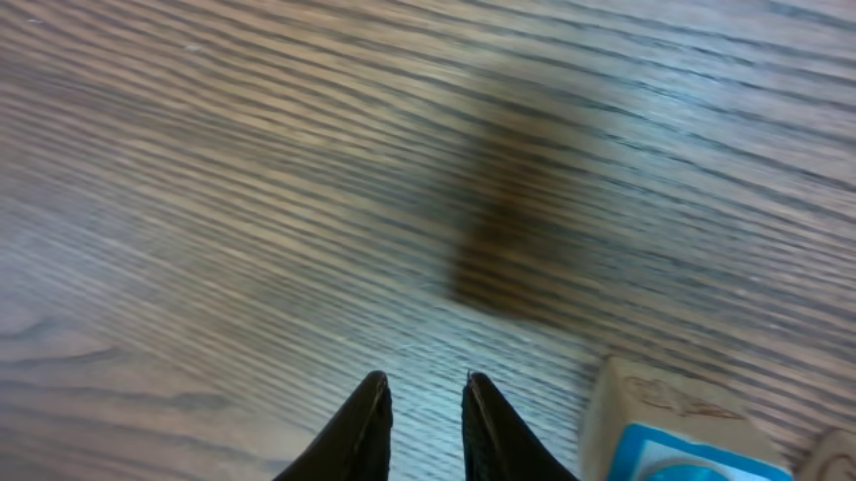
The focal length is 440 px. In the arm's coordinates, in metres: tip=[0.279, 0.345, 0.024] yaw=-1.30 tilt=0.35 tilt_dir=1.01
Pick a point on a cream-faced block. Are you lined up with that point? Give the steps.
Cream-faced block: at (666, 426)
Going straight down, the gripper lands at: (449, 343)
Gap right in the image ≈ 0.051 m
Gap up in the image ≈ -0.004 m
Image right, in the arm's axes = (cos(yaw), sin(yaw)) = (cos(-1.30), sin(-1.30)) = (0.267, -0.964)
Image up, in the arm's axes = (-sin(yaw), cos(yaw)) = (0.964, 0.267)
Move = gap right × image right + gap up × image up = 0.051 × (0.267, -0.964) + (-0.004) × (0.964, 0.267) = (0.010, -0.050) m
Goal = tip + move = (0.279, 0.345) + (0.010, -0.050) = (0.289, 0.295) m
Distance to move = √(0.010² + (-0.050)²) = 0.051 m
Lined up (within 0.02 m)? 0.051 ≥ 0.02, so no
